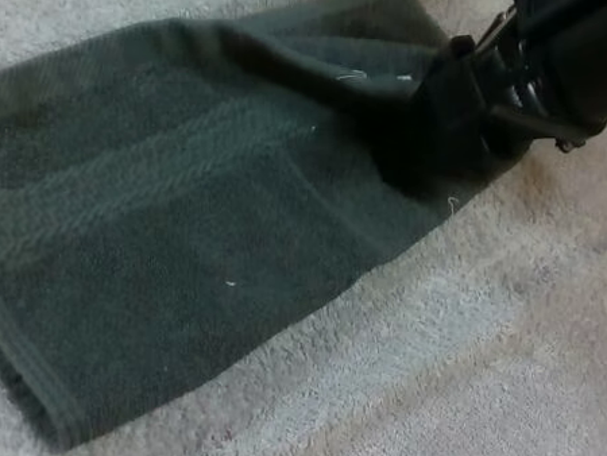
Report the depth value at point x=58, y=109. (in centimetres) Point x=58, y=109 is at a depth of 31.5 centimeters.
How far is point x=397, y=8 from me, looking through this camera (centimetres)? The distance from the camera to point x=397, y=8 comes out to 42.2 centimeters.
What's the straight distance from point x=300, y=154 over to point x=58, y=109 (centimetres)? Measured in 3D, the distance from point x=300, y=154 to point x=58, y=109 is 10.0 centimeters.
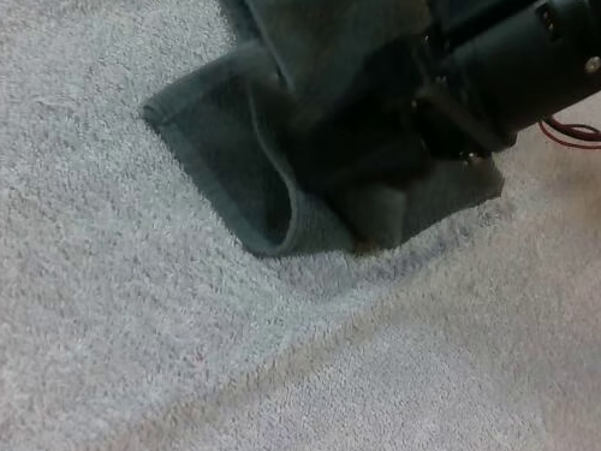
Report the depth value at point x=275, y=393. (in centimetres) Point x=275, y=393 is at a depth of 30.5 centimeters.
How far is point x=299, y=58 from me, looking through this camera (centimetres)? The distance from the camera to point x=299, y=58 comes out to 35.3 centimeters.
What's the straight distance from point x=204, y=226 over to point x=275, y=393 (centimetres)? Measured in 3D, the distance from point x=204, y=226 to point x=275, y=393 is 7.6 centimeters.
